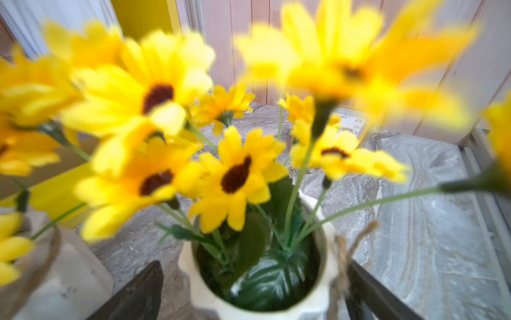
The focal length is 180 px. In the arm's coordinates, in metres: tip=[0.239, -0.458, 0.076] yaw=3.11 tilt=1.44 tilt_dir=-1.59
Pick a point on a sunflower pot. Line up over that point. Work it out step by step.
Sunflower pot: pixel (62, 287)
Going straight down, the gripper lands at: (255, 316)
Offset right in the image ≈ -0.111 m
Offset up in the image ≈ -0.003 m
Image right, in the arm's axes = (cos(yaw), sin(yaw)) = (cos(3.11), sin(3.11)) = (-1.000, 0.032)
Image up, in the arm's axes = (-sin(yaw), cos(yaw)) = (-0.032, -1.000)
Move = offset right * image right + offset up * image up = -0.111 * (-1.000, 0.032) + (-0.003) * (-0.032, -1.000) = (0.111, -0.001) m
Goal = tip + move = (0.239, -0.458) + (0.111, -0.001) = (0.350, -0.459) m
Length of the move = sqrt(0.111^2 + (-0.001)^2) = 0.111 m
Already lined up (within 0.02 m)? 0.111 >= 0.02, so no
